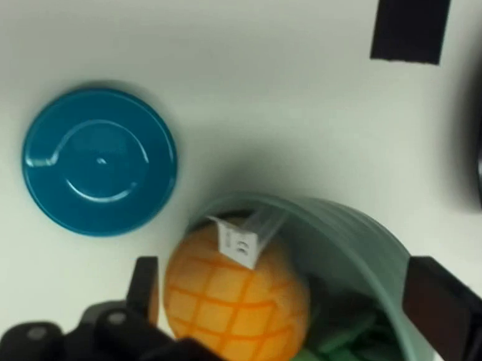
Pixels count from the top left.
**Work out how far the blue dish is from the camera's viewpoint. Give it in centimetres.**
29 cm

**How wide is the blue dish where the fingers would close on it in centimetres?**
9 cm

